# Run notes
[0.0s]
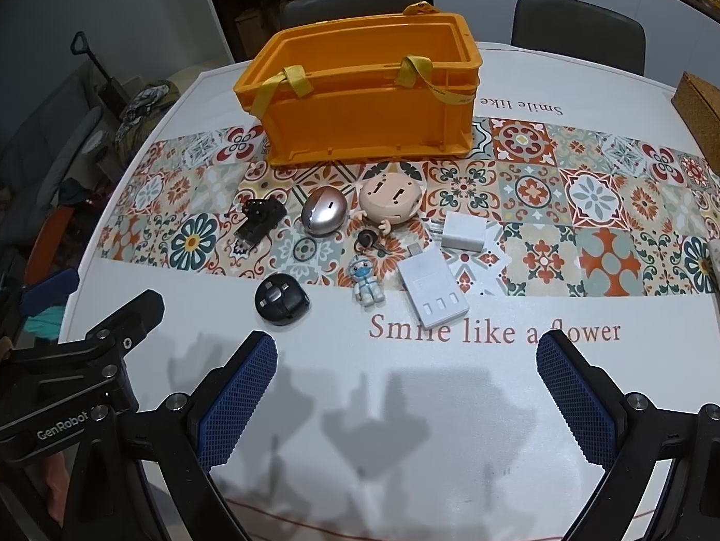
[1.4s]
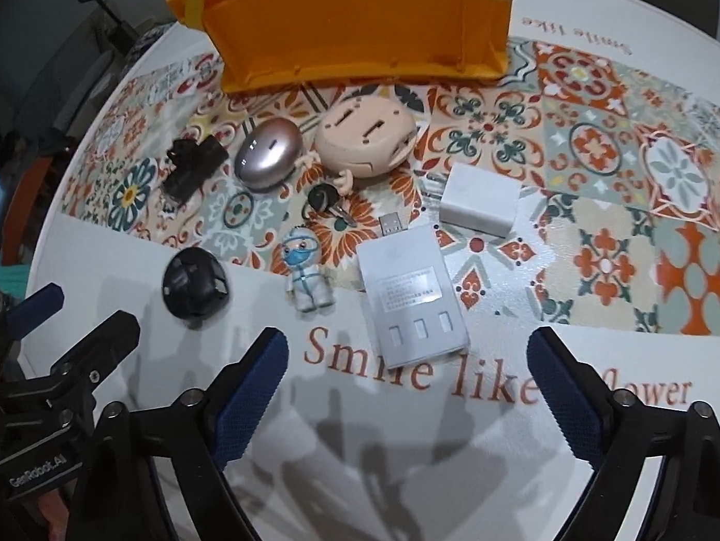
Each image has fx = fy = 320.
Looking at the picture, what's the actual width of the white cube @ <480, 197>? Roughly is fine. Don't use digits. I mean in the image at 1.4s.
two inches
